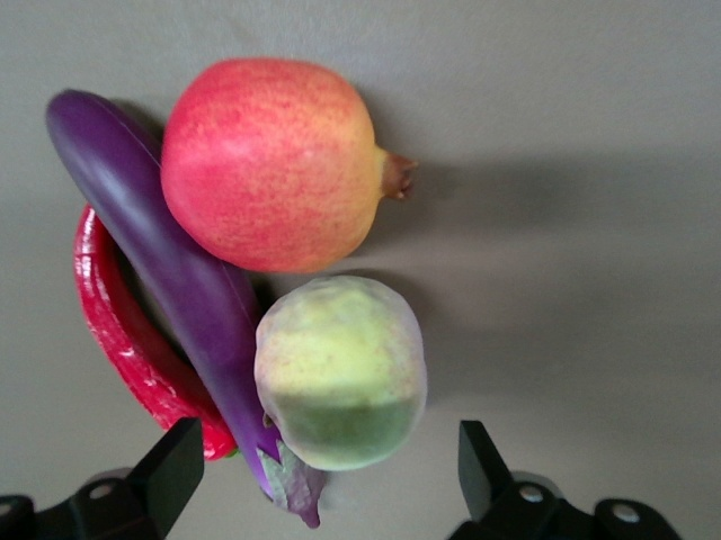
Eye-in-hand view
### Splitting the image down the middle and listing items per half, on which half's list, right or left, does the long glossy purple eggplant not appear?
right

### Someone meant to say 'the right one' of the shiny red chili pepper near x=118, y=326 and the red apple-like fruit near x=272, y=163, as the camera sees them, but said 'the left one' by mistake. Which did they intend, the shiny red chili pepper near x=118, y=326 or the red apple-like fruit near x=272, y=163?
the red apple-like fruit

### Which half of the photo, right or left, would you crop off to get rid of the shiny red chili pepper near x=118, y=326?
left

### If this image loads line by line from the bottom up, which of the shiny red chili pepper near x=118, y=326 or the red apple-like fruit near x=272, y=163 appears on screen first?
the shiny red chili pepper

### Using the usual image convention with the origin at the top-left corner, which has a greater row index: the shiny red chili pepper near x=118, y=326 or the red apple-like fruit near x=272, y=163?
the shiny red chili pepper

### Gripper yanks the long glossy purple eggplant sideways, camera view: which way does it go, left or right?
right

